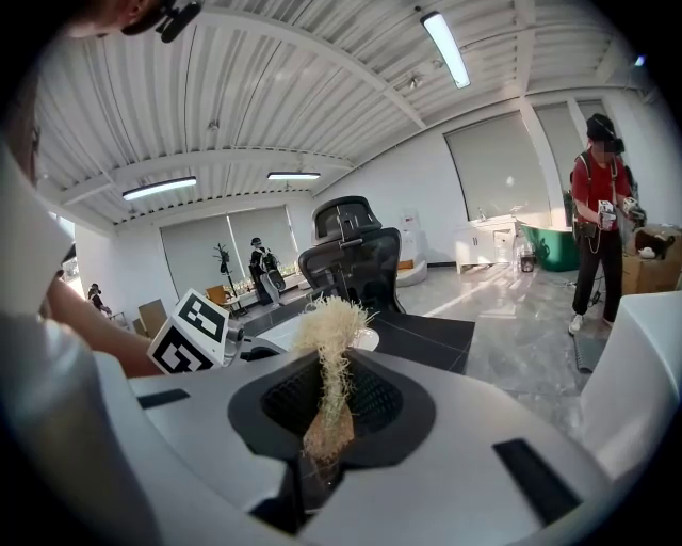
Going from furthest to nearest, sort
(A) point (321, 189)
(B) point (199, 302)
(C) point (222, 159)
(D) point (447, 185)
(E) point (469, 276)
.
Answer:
1. (A) point (321, 189)
2. (D) point (447, 185)
3. (E) point (469, 276)
4. (C) point (222, 159)
5. (B) point (199, 302)

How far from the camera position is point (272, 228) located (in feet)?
13.969

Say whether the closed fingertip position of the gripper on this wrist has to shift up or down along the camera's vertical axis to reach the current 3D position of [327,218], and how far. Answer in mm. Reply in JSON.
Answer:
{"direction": "up", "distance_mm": 289}

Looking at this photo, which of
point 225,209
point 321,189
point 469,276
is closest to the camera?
point 469,276

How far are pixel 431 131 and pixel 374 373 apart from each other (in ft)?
12.827

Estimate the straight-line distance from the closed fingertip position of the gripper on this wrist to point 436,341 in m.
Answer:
0.299

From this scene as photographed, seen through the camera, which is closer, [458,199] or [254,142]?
[254,142]

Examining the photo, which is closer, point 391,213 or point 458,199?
point 458,199

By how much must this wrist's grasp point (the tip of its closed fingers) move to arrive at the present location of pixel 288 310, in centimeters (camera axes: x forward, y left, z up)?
(64.6, 24.1, -15.3)

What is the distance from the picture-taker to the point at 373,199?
11.892 ft

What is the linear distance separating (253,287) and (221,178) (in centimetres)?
264.0

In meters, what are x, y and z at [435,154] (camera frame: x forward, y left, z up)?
(2.420, -1.842, 2.197)

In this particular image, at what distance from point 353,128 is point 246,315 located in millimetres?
4302

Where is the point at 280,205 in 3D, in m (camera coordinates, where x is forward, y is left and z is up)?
(4.356, 1.697, 1.850)

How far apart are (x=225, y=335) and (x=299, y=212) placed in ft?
16.280

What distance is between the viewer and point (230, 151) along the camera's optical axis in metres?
1.852

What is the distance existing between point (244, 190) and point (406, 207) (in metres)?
3.868

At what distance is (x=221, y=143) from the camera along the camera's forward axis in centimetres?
164.6

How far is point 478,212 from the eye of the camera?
7.474 ft

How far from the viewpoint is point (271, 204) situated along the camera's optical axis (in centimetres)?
413.1

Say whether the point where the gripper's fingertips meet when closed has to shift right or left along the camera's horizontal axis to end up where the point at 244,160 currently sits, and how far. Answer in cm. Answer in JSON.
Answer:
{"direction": "left", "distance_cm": 148.0}

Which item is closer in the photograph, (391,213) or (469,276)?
(469,276)

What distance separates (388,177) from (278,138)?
7.728ft

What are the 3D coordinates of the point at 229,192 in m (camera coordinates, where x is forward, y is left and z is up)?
(3.232, 2.642, 1.844)

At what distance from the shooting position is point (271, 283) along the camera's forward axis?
3052mm

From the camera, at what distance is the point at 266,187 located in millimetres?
3718

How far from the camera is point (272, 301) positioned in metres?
3.722
